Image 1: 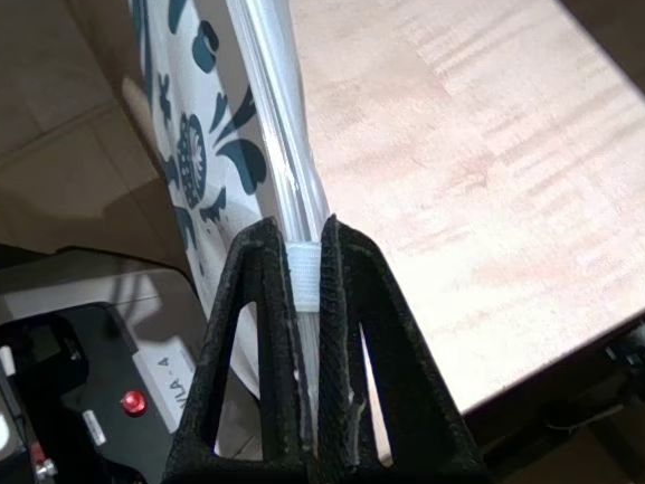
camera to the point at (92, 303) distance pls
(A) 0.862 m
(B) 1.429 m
(A)
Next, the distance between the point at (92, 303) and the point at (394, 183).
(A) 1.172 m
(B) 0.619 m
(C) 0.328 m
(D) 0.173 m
(B)
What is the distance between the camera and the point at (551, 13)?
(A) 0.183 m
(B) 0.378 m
(B)
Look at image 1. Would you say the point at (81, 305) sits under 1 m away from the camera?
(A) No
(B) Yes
(B)
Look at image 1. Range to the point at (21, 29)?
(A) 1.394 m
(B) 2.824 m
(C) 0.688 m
(A)
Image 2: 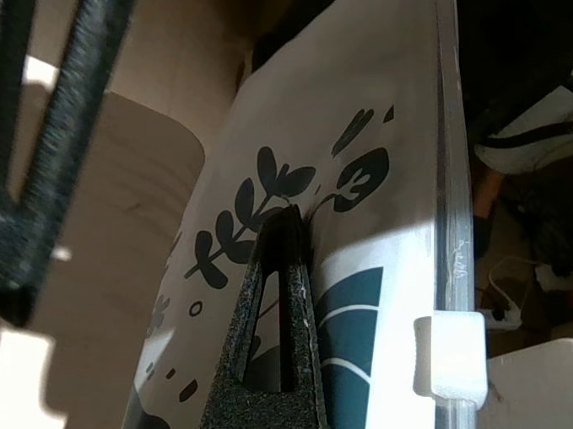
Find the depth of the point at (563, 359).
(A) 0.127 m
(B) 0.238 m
(B)
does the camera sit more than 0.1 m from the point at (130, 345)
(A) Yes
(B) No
(A)
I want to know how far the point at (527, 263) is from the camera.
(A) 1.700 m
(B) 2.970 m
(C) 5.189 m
(A)
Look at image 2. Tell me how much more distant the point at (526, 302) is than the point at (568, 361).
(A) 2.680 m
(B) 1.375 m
(B)
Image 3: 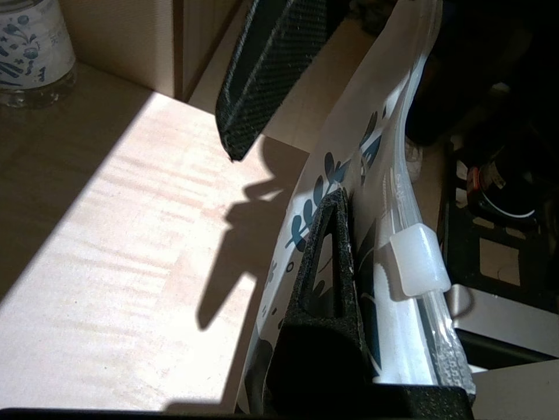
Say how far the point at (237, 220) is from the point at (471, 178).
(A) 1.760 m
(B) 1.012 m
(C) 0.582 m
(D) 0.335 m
(D)
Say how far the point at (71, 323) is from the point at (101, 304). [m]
0.018 m
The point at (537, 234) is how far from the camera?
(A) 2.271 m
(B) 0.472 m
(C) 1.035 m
(B)
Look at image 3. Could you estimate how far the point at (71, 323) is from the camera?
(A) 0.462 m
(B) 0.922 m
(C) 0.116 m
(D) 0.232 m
(D)
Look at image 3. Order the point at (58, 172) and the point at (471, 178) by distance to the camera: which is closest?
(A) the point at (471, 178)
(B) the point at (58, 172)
(B)
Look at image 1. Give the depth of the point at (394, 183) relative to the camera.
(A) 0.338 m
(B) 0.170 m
(A)
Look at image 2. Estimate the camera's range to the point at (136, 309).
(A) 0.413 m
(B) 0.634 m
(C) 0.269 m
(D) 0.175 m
(C)
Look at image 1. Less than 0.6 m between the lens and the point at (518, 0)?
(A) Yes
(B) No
(A)
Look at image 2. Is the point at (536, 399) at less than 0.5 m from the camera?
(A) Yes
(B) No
(A)
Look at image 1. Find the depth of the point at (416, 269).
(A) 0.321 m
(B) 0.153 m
(A)
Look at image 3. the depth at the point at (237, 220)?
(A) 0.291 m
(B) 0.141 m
(A)
